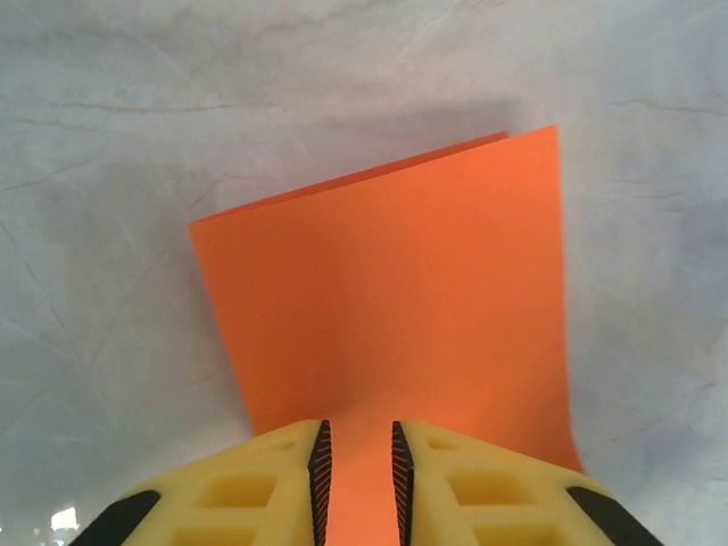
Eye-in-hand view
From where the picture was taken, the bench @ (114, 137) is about 9 cm away.
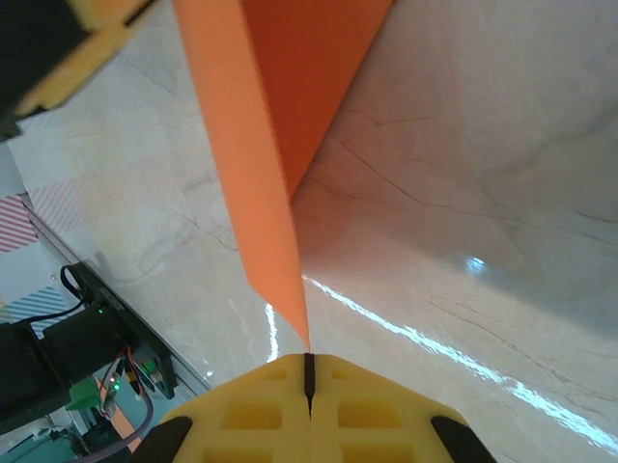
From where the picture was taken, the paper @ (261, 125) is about 11 cm away.
